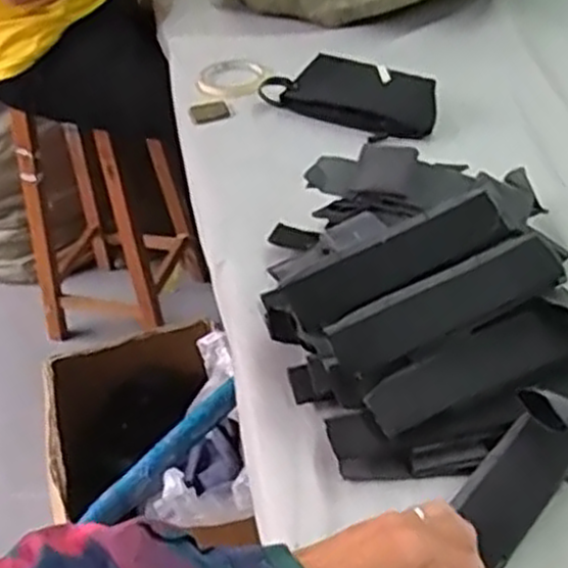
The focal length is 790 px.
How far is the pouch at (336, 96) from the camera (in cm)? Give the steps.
Edges: (263, 80), (436, 122)
Actual size ≈ 21.0 cm
Apparent size = √((436 − 263)² + (122 − 80)²) = 178 px
Distance from the camera = focal length × actual size ÷ apparent size = 790 × 21.0 ÷ 178 = 93.2 cm
